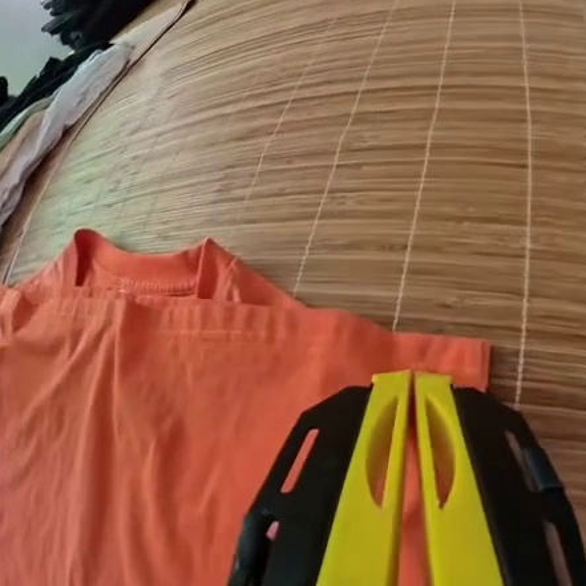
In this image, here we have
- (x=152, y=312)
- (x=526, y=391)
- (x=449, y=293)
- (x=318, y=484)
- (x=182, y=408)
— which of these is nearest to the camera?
(x=318, y=484)

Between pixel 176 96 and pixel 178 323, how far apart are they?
0.33 meters

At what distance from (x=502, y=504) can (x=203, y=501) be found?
0.17m

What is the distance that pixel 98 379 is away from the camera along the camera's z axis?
266mm

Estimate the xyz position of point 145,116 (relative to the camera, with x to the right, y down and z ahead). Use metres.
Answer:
(-0.194, -0.224, 0.449)

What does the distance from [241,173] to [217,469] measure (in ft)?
0.71

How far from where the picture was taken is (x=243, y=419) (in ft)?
0.63

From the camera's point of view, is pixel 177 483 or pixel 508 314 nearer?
pixel 508 314

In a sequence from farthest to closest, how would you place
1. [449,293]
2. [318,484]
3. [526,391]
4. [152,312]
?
[152,312] > [449,293] > [526,391] > [318,484]

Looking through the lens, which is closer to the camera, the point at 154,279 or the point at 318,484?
the point at 318,484

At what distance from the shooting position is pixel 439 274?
0.19 m

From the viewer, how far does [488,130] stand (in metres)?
0.22

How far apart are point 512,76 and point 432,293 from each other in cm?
19.7

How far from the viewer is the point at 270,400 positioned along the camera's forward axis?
0.19 meters

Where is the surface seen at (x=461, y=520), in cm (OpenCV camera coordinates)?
(3.1, 4.4, 5.7)

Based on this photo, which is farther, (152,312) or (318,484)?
(152,312)

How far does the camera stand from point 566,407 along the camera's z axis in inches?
5.02

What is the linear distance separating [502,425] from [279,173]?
0.24 meters

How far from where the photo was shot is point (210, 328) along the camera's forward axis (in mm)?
225

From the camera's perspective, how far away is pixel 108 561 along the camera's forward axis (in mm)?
198

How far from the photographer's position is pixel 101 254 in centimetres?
33.3

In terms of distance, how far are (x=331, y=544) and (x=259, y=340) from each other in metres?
0.15

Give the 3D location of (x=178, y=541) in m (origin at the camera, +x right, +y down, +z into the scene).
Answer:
(-0.075, 0.132, 0.180)
